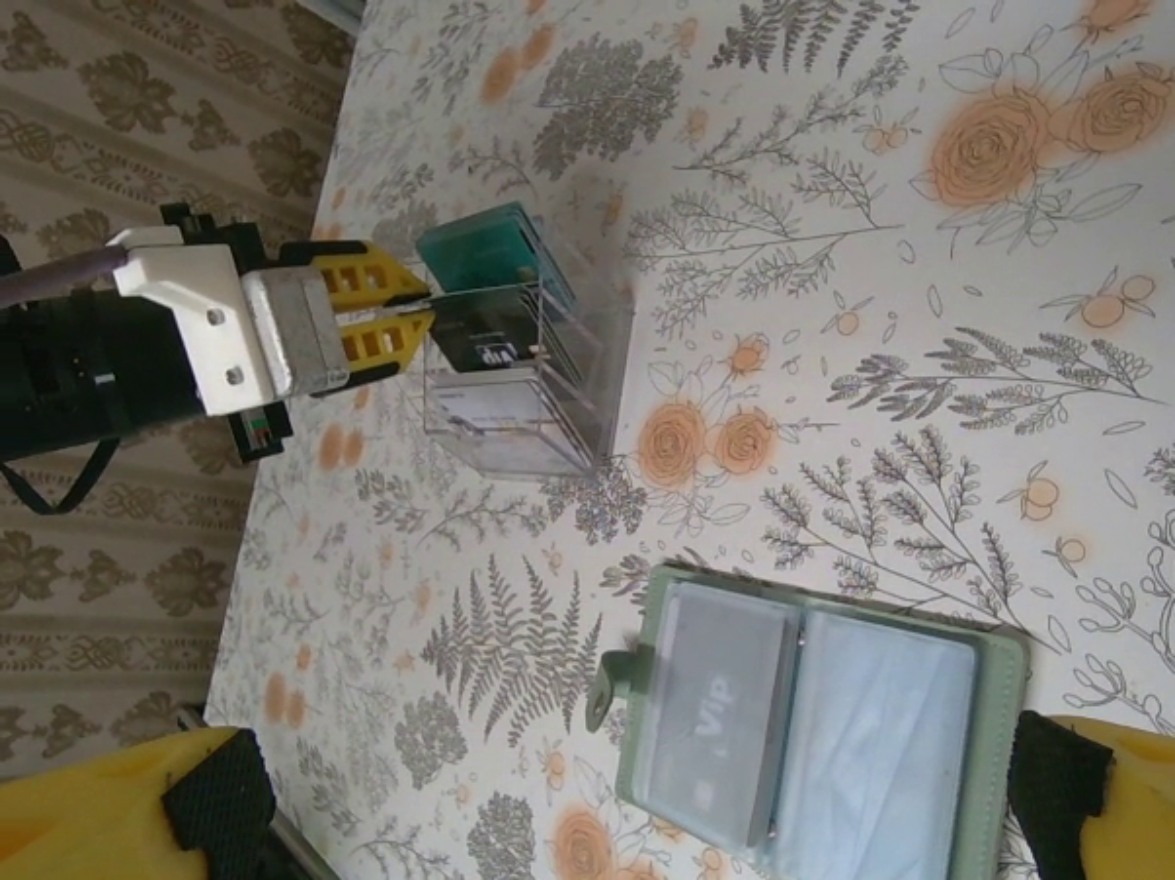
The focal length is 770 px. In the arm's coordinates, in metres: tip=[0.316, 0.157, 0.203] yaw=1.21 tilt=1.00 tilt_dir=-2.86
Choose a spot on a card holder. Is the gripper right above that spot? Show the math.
Card holder: pixel (889, 761)
Where the gripper would land: (1071, 715)
Offset right in the picture ≈ -0.056 m
Offset up in the picture ≈ -0.014 m
Picture right, in the arm's axes = (cos(yaw), sin(yaw)) = (cos(1.21), sin(1.21)) = (0.353, 0.936)
Picture up, in the arm's axes = (-sin(yaw), cos(yaw)) = (-0.936, 0.353)
Move = offset right · picture right + offset up · picture up = -0.056 · (0.353, 0.936) + (-0.014) · (-0.936, 0.353) = (-0.007, -0.057) m
Target = tip + move = (0.316, 0.157) + (-0.007, -0.057) = (0.309, 0.100) m
Length of the move = √((-0.007)² + (-0.057)²) = 0.057 m
Lined up (within 0.02 m)? 0.057 ≥ 0.02, so no
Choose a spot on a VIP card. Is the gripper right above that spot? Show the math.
VIP card: pixel (713, 738)
Where the gripper would land: (1071, 715)
Offset right in the picture ≈ -0.128 m
Offset up in the picture ≈ -0.008 m
Picture right, in the arm's axes = (cos(yaw), sin(yaw)) = (cos(1.21), sin(1.21)) = (0.353, 0.936)
Picture up, in the arm's axes = (-sin(yaw), cos(yaw)) = (-0.936, 0.353)
Move = offset right · picture right + offset up · picture up = -0.128 · (0.353, 0.936) + (-0.008) · (-0.936, 0.353) = (-0.038, -0.123) m
Target = tip + move = (0.316, 0.157) + (-0.038, -0.123) = (0.278, 0.034) m
Length of the move = √((-0.038)² + (-0.123)²) = 0.129 m
Lined up (within 0.02 m)? 0.129 ≥ 0.02, so no
